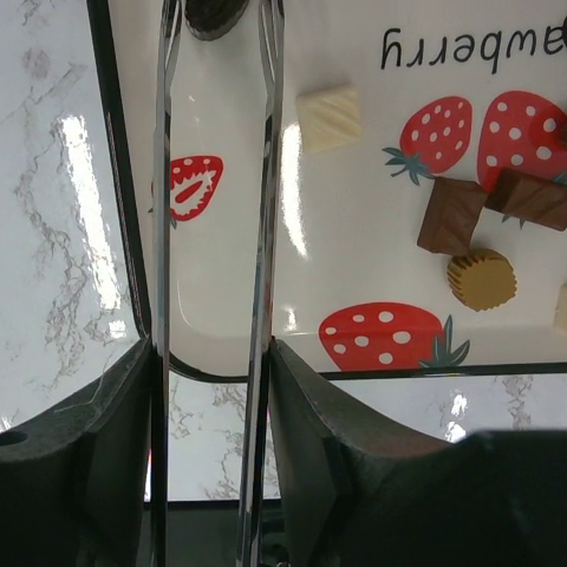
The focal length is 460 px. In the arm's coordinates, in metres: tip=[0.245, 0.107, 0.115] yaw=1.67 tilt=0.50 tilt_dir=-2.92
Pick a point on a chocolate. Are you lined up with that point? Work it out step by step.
Chocolate: pixel (456, 203)
Going straight down, the gripper lands at: (224, 254)
Gap right in the image ~ 0.110 m
Gap up in the image ~ 0.030 m
Image right, in the arm's axes = (cos(yaw), sin(yaw)) = (cos(1.67), sin(1.67)) = (-0.099, 0.995)
Image up, in the arm's axes = (-sin(yaw), cos(yaw)) = (-0.995, -0.099)
Move = gap right * image right + gap up * image up = 0.110 * (-0.099, 0.995) + 0.030 * (-0.995, -0.099) = (-0.041, 0.106) m
Target = tip + move = (0.245, 0.107) + (-0.041, 0.106) = (0.204, 0.213) m
Length of the move = sqrt((-0.041)**2 + 0.106**2) = 0.114 m
Lined up (within 0.02 m)? 0.114 >= 0.02, so no
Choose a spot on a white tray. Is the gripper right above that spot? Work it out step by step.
White tray: pixel (351, 217)
Going straight down, the gripper lands at: (224, 254)
Gap right in the image ~ 0.064 m
Gap up in the image ~ 0.020 m
Image right, in the arm's axes = (cos(yaw), sin(yaw)) = (cos(1.67), sin(1.67)) = (-0.099, 0.995)
Image up, in the arm's axes = (-sin(yaw), cos(yaw)) = (-0.995, -0.099)
Move = gap right * image right + gap up * image up = 0.064 * (-0.099, 0.995) + 0.020 * (-0.995, -0.099) = (-0.026, 0.062) m
Target = tip + move = (0.245, 0.107) + (-0.026, 0.062) = (0.219, 0.169) m
Length of the move = sqrt((-0.026)**2 + 0.062**2) = 0.067 m
Lined up (within 0.02 m)? 0.067 >= 0.02, so no
